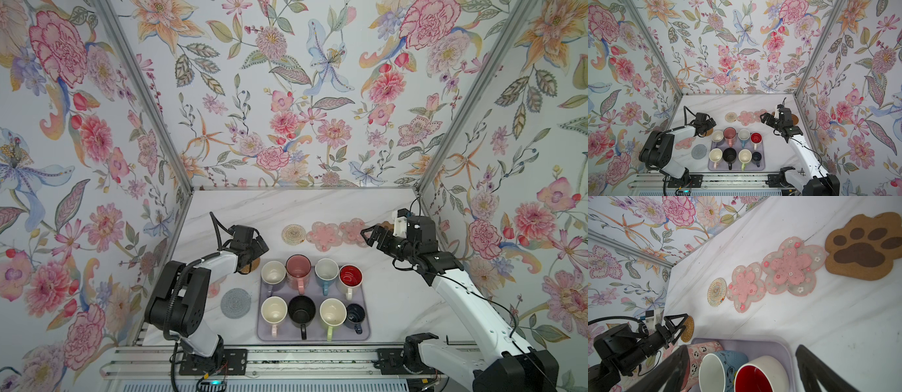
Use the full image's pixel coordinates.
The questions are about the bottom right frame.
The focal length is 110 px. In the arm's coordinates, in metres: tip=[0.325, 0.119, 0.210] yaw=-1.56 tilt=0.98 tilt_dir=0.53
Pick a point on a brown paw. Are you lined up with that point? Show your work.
Brown paw: at (861, 252)
Spot straight below the gripper: (792, 337)
Offset right in the picture ≈ 0.146 m
Offset up in the picture ≈ 0.143 m
Picture right, in the arm's axes = (cos(yaw), sin(yaw)) = (cos(-1.56), sin(-1.56)) = (0.011, -1.000)
Picture up, in the arm's axes = (-sin(yaw), cos(yaw)) = (1.000, 0.011)
Move = offset right · picture right + offset up · picture up = 0.146 · (0.011, -1.000) + 0.143 · (1.000, 0.011) = (0.145, -0.144) m
New position = tip + move = (0.325, 0.119) + (0.145, -0.144) = (0.470, -0.025) m
Length of the move = √(0.145² + (-0.144)²) = 0.204 m
Lined up (within 0.02 m)? 0.204 ≥ 0.02, so no
